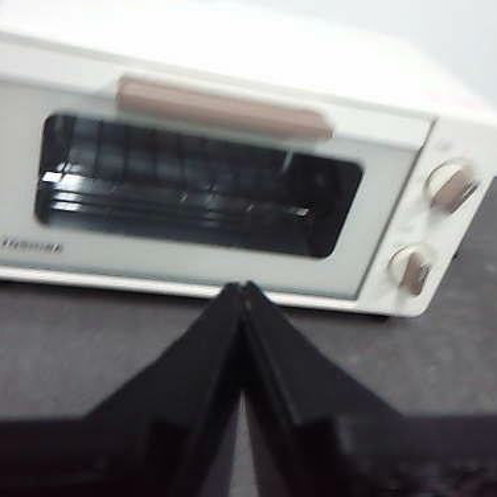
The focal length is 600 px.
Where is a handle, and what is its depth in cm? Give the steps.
Pixel: (160, 99)
Endpoints: (117, 90), (332, 131)
Span in pixels = √((332 − 117)² + (131 − 90)²) = 219 px
Physical span ≈ 13.5 cm
Depth = focal length × physical span ÷ span in pixels = 600 × 13.5 ÷ 219 = 37.0 cm
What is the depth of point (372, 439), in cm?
5.4
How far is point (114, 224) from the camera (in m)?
0.421
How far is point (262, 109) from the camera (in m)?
0.374
